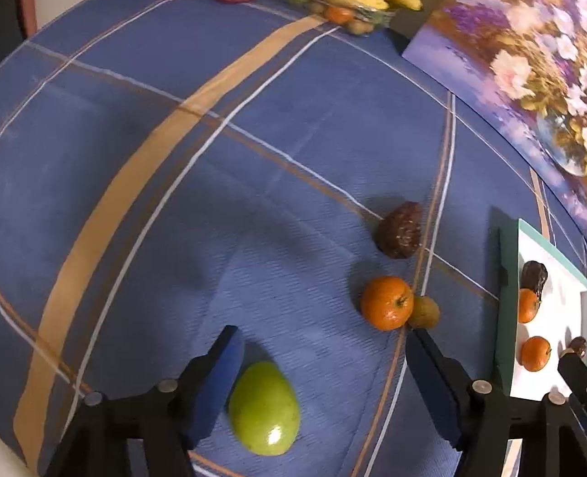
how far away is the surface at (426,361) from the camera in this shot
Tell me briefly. About 81 millimetres from the camera.
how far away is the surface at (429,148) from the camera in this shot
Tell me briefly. About 262 millimetres from the camera.
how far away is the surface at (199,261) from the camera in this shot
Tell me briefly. About 167 millimetres from the camera.
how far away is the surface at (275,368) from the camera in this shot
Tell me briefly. About 143 millimetres from the camera.
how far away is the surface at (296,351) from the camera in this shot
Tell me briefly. About 163 millimetres from the camera.
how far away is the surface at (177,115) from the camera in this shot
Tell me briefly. About 199 millimetres from the camera.
